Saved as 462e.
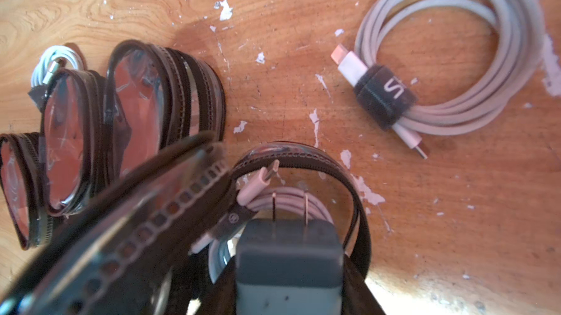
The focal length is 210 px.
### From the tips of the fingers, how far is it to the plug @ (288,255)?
I estimate 2.9 cm.

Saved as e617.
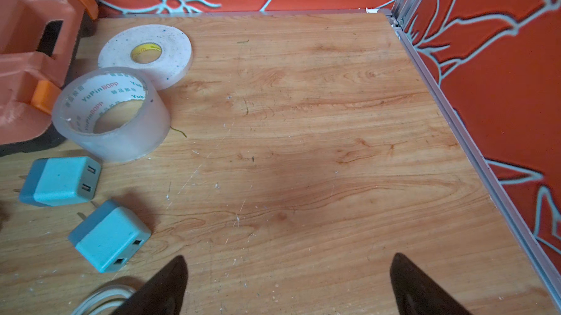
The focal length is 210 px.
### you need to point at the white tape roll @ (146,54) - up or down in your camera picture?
Up.

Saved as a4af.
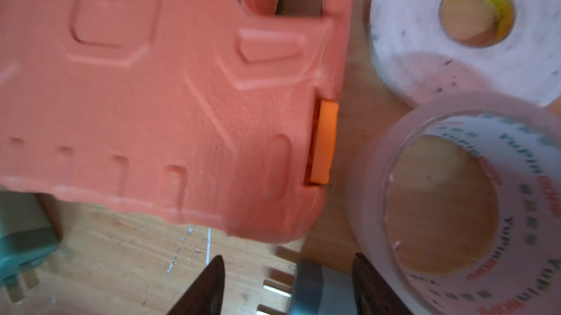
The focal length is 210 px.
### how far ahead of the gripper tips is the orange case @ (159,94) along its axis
Estimated 2.6 cm.

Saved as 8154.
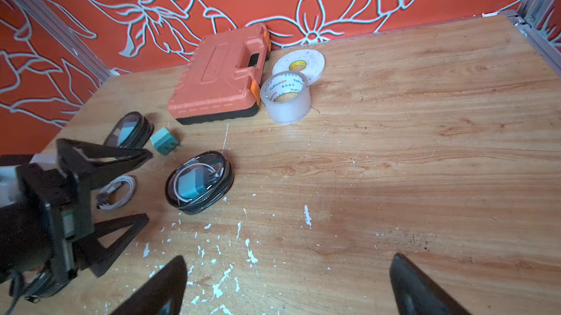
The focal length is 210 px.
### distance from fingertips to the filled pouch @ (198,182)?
I'd put it at 27.7 cm.

